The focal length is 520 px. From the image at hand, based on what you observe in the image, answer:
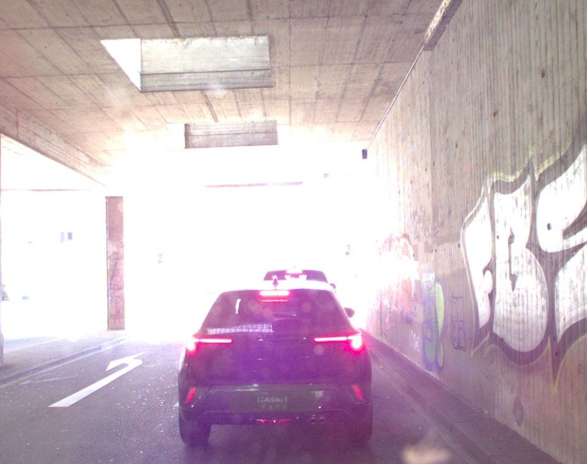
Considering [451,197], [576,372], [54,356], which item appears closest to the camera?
[576,372]

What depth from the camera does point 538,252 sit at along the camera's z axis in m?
4.29

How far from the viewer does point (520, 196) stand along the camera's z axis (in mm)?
4621

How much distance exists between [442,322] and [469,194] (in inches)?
74.3

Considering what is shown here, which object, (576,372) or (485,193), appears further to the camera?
(485,193)

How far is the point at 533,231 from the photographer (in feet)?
14.4

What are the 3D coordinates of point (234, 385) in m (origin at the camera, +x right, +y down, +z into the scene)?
(-0.51, 1.34, 4.43)

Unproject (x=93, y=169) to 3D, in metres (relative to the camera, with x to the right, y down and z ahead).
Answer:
(-5.14, -1.55, 13.52)

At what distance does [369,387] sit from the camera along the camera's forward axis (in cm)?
436

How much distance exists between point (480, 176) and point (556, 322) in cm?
208

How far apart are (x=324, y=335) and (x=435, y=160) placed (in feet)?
12.5

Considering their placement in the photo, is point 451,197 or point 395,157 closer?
point 451,197

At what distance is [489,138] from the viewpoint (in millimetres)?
5344

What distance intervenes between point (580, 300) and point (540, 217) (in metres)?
0.82

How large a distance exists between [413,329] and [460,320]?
7.68 ft

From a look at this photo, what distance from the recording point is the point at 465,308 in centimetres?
610

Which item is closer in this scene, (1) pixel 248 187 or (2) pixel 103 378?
(2) pixel 103 378

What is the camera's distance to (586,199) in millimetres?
3569

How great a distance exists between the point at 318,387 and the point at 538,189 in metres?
2.46

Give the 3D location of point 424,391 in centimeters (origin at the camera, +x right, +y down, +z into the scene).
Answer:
(169, 204, 647)

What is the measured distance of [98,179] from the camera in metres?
13.8

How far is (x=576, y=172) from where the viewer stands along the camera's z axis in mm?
3757

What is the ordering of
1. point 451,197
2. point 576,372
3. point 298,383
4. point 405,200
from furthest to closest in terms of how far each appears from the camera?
1. point 405,200
2. point 451,197
3. point 298,383
4. point 576,372
